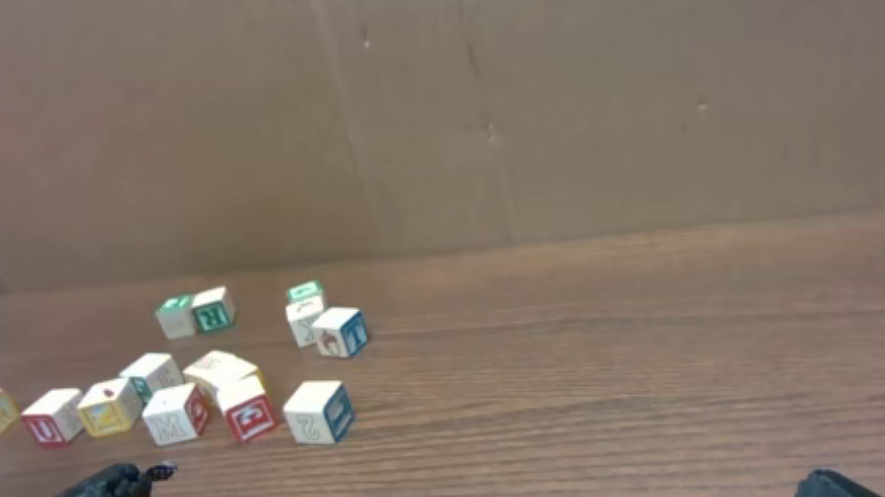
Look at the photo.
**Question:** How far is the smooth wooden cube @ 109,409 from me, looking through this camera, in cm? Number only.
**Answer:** 47.9

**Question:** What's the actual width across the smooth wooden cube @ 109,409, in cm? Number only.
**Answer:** 4.5

